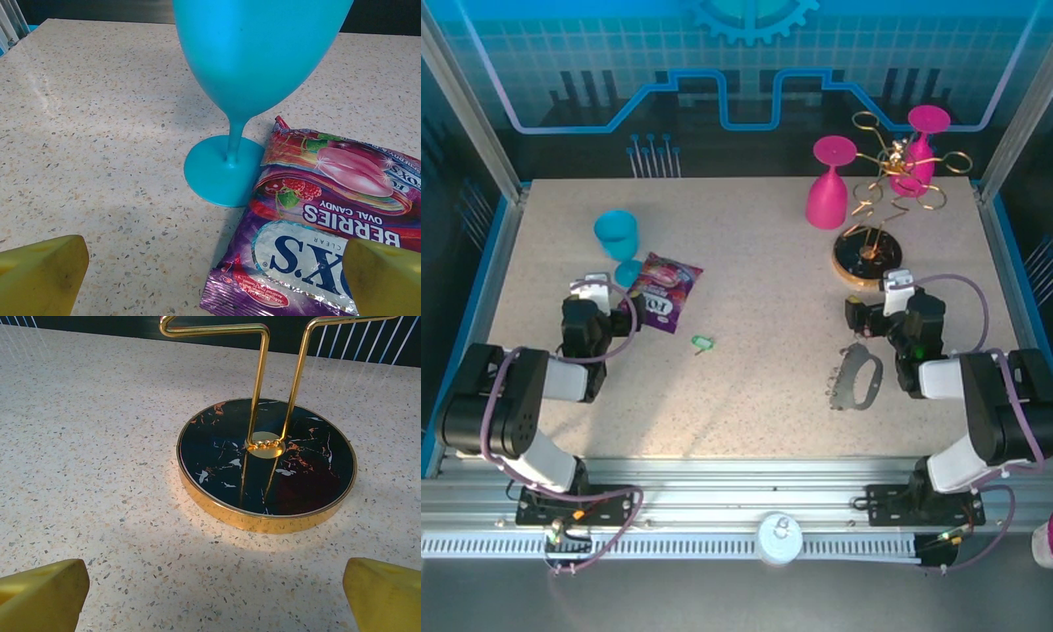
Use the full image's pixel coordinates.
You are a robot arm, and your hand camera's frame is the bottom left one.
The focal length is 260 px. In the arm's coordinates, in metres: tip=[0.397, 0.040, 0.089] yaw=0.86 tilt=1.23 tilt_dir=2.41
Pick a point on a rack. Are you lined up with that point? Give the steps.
Rack: at (266, 464)
Where the gripper would land, going straight down: (210, 629)
Gap right in the image ~ 0.045 m
Gap up in the image ~ 0.114 m
Image right, in the arm's axes = (cos(yaw), sin(yaw)) = (cos(0.86), sin(0.86)) = (0.652, 0.758)
Image up, in the arm's axes = (-sin(yaw), cos(yaw)) = (-0.758, 0.652)
Move = gap right * image right + gap up * image up = 0.045 * (0.652, 0.758) + 0.114 * (-0.758, 0.652) = (-0.057, 0.108) m
Target = tip + move = (0.397, 0.040) + (-0.057, 0.108) = (0.340, 0.148) m
Distance to move = sqrt((-0.057)**2 + 0.108**2) = 0.122 m
Lined up (within 0.02 m)? 0.122 >= 0.02, so no
